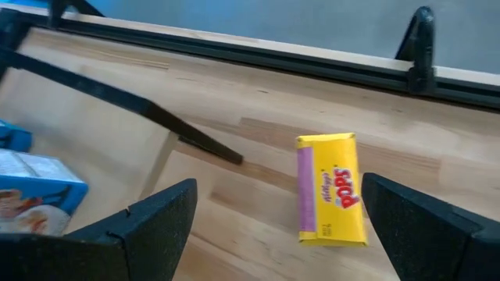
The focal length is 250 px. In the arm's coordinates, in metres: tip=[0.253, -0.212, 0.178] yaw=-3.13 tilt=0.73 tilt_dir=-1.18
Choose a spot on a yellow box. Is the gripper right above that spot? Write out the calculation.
Yellow box: pixel (330, 198)
Where the gripper would land: (300, 197)
Error right in the image: about 0.018 m
Error up in the image: about -0.001 m
Image right, in the arm's axes = (cos(yaw), sin(yaw)) = (cos(-3.13), sin(-3.13)) = (-1.000, -0.012)
Image up, in the arm's axes = (-sin(yaw), cos(yaw)) = (0.012, -1.000)
Move = error right * image right + error up * image up = 0.018 * (-1.000, -0.012) + (-0.001) * (0.012, -1.000) = (-0.018, 0.001) m
Target = tip + move = (0.253, -0.212) + (-0.018, 0.001) = (0.235, -0.211) m
Length of the move = sqrt((-0.018)^2 + 0.001^2) = 0.018 m
Lined up (within 0.02 m)? 0.018 < 0.02, so yes
